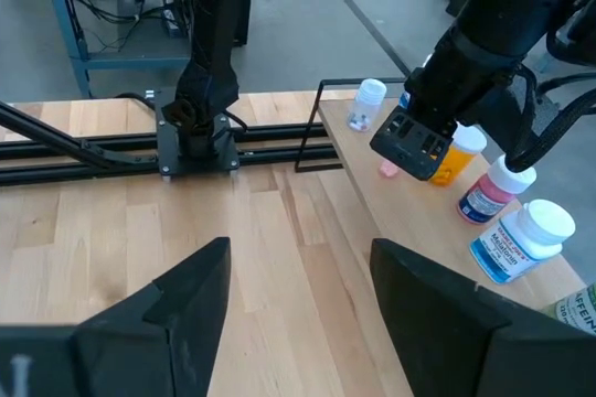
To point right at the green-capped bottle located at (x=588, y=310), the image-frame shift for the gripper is down.
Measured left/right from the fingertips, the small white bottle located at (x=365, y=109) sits 0.116 m to the right.
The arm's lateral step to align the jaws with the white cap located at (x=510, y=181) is 0.229 m to the right.
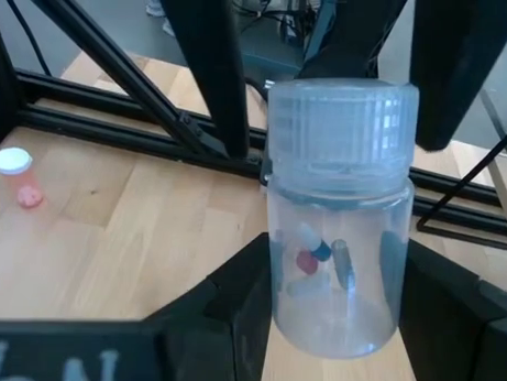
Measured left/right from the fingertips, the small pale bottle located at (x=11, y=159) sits 0.265 m to the left.
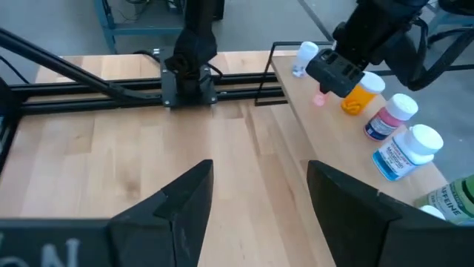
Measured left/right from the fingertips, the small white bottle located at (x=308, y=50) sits 0.119 m to the right.
